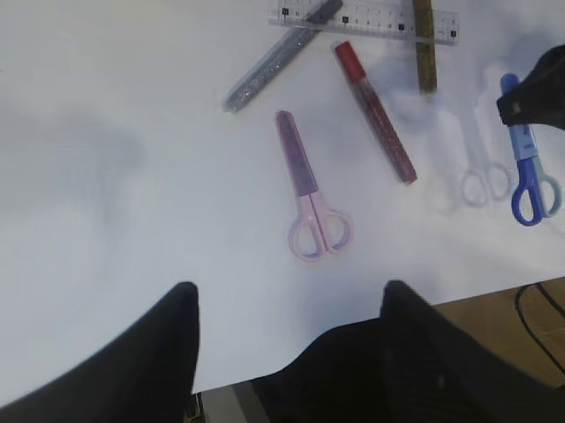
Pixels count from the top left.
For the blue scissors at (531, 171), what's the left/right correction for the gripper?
That's 203 mm to the right.
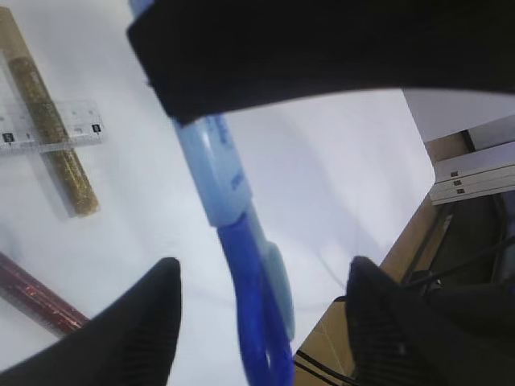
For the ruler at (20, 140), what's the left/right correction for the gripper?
That's 131 mm to the left.
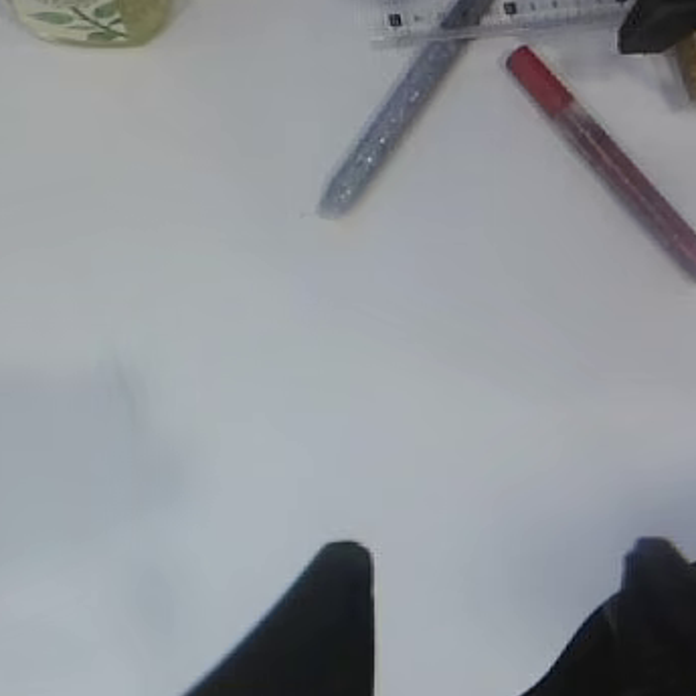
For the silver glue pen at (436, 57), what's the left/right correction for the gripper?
That's 24 mm to the left.
